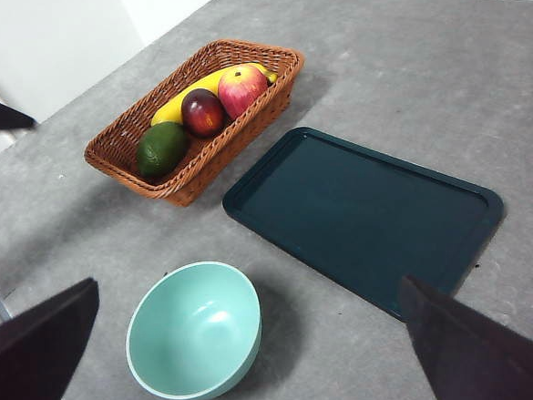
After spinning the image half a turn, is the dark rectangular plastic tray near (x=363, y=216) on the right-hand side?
no

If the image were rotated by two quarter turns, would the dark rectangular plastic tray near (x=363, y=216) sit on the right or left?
left

